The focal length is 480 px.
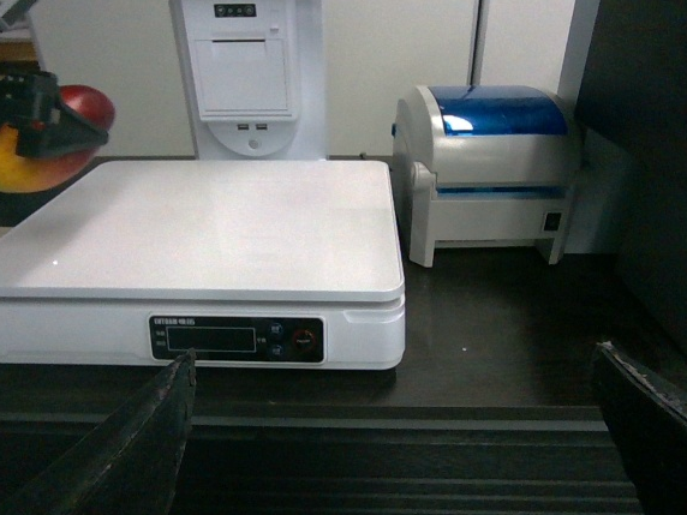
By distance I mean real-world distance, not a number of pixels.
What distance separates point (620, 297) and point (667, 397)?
0.468m

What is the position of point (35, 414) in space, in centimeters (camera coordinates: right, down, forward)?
(-23.5, 12.0, 36.6)

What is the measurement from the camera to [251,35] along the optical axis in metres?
0.561

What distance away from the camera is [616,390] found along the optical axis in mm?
89

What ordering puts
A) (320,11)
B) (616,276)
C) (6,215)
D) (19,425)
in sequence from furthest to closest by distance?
(6,215)
(320,11)
(616,276)
(19,425)

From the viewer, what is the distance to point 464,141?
1.588 ft

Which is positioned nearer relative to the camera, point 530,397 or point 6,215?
point 530,397

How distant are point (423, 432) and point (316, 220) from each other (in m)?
0.211

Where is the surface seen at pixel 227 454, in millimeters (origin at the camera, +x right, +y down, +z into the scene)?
(-92, 157, 384)

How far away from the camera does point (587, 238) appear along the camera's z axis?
1.793ft

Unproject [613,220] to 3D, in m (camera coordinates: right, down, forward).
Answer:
(0.296, -0.041, 0.533)

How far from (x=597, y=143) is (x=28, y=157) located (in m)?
0.501

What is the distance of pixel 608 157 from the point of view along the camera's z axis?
0.497 meters

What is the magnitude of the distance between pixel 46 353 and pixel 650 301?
1.785ft

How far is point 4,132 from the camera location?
32.1 centimetres

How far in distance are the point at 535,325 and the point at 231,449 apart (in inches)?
11.51

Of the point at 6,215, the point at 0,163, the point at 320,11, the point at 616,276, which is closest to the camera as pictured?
the point at 0,163

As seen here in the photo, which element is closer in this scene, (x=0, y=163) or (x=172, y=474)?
(x=172, y=474)

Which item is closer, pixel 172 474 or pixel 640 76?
pixel 172 474

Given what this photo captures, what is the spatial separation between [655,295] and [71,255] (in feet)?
1.744

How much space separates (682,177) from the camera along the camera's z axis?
1.114 ft

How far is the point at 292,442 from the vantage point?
0.380 m

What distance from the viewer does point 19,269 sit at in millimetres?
386
